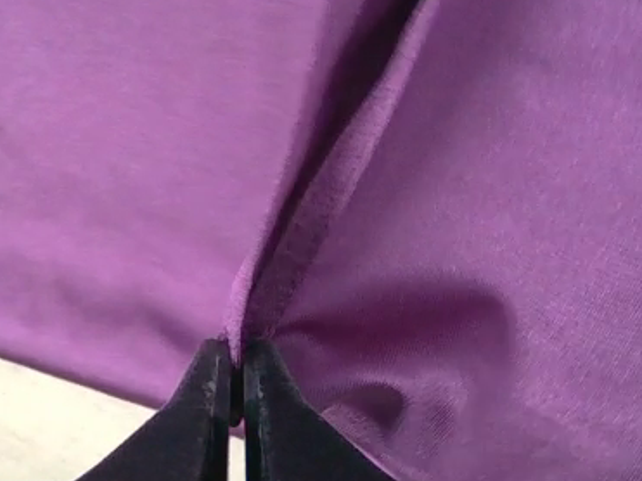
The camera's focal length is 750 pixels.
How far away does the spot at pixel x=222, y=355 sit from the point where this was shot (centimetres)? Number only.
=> 13.1
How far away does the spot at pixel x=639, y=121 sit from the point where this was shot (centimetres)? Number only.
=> 16.8
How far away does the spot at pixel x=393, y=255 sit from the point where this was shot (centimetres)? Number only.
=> 18.0
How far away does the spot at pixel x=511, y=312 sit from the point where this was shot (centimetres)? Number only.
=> 17.9
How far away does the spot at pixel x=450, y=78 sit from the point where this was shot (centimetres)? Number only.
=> 17.3
